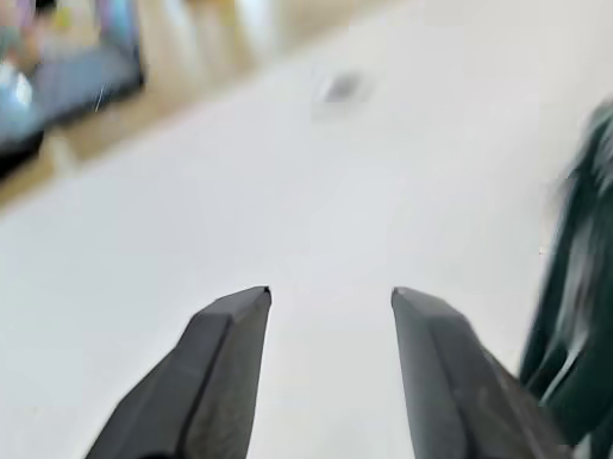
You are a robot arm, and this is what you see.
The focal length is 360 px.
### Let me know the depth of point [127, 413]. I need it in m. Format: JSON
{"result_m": 0.057}

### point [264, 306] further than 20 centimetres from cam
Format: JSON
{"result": false}

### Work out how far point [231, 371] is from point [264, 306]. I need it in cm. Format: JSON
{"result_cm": 2.5}

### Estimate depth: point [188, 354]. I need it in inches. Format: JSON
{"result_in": 2.5}

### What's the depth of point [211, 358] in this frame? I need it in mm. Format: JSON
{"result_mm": 63}

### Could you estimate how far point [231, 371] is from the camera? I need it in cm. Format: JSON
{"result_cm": 6.8}

